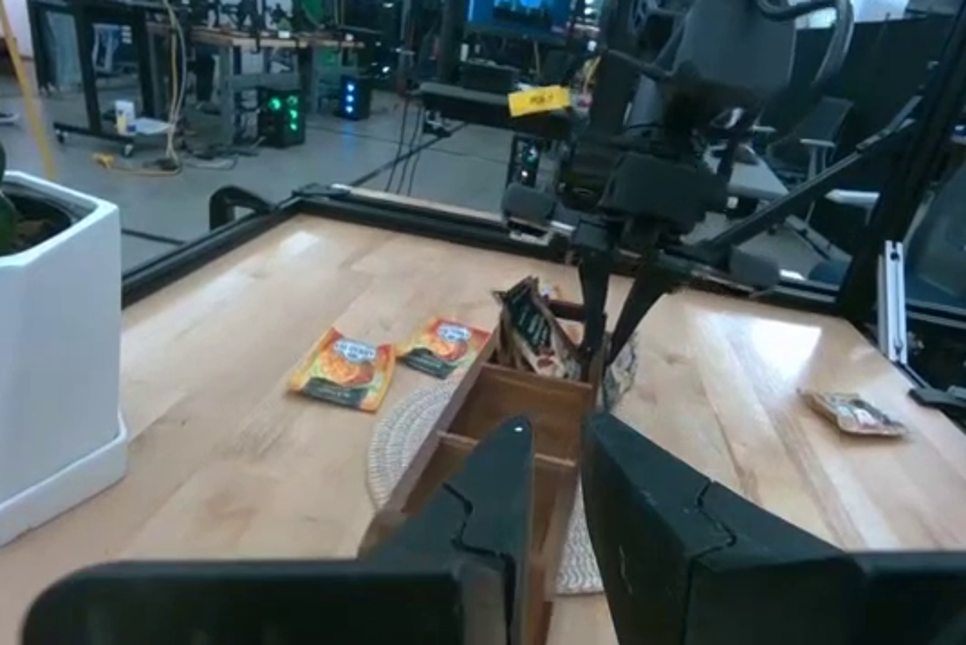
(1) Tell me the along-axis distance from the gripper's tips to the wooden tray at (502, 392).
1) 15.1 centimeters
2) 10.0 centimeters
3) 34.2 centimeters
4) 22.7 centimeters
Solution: 4)
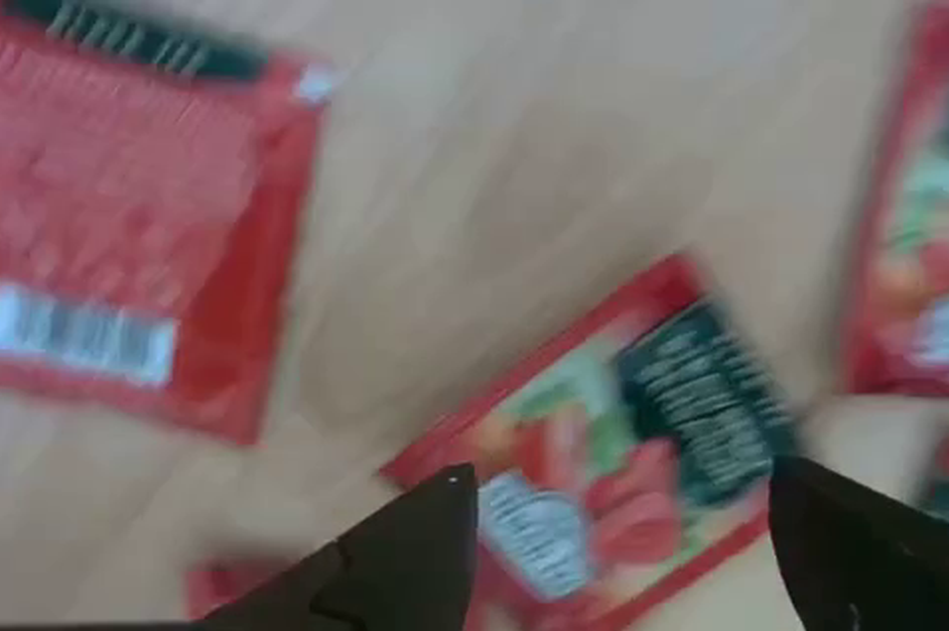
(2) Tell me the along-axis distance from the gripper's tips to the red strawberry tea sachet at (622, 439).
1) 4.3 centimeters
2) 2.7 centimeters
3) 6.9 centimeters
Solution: 2)
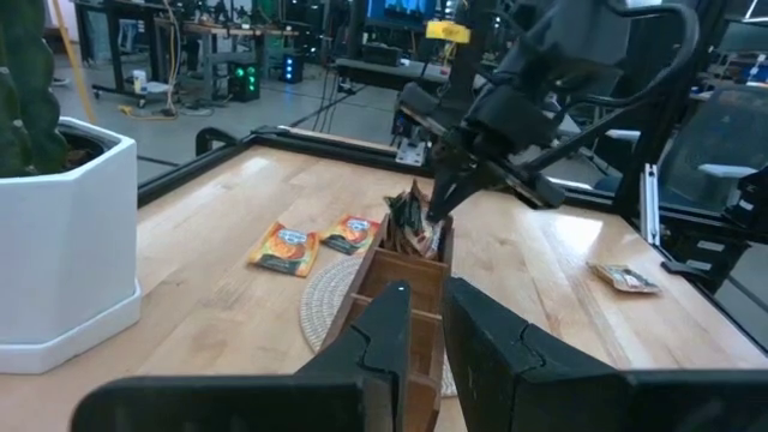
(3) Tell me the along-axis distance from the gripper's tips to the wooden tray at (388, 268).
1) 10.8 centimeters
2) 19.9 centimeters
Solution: 2)
